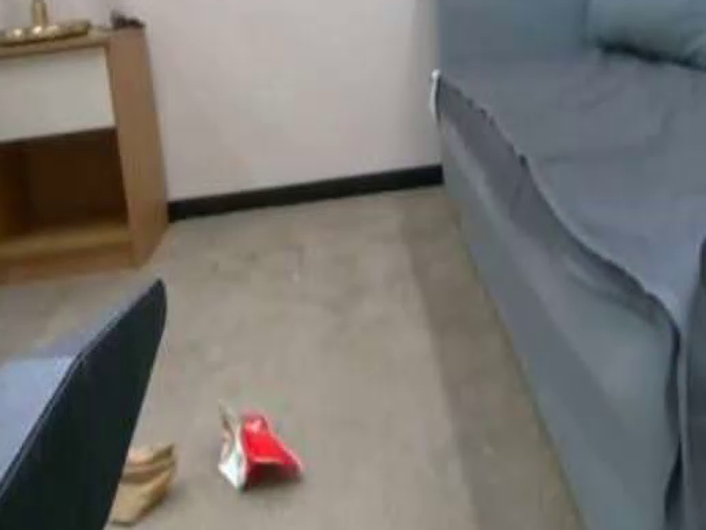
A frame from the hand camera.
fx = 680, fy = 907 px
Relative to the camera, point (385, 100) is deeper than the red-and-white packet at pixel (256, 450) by 1.0 m.
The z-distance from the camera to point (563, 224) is 0.7 m.
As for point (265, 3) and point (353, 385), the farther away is point (265, 3).
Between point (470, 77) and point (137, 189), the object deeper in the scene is point (137, 189).
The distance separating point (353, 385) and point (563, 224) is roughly 0.5 m.
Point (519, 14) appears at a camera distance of 1.7 m.
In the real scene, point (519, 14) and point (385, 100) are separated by 0.4 m, point to point.
